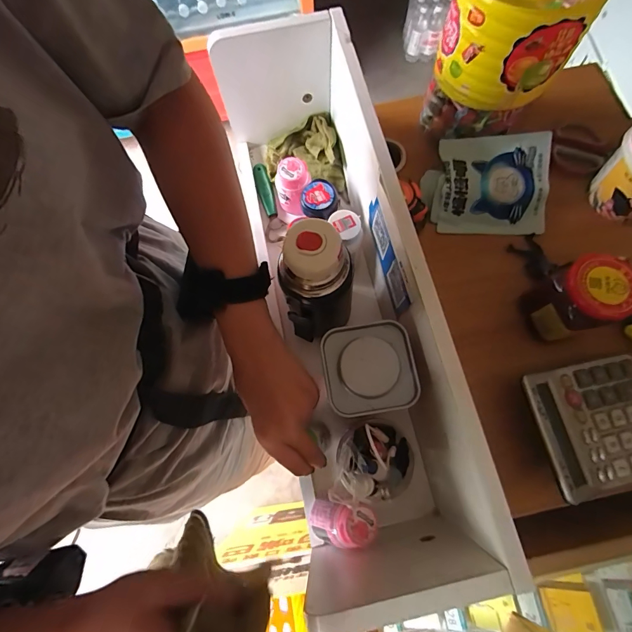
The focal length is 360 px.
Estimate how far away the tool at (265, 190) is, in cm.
54.4
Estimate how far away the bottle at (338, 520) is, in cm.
38.2
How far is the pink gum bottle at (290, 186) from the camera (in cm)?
50.9
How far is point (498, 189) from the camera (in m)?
0.475
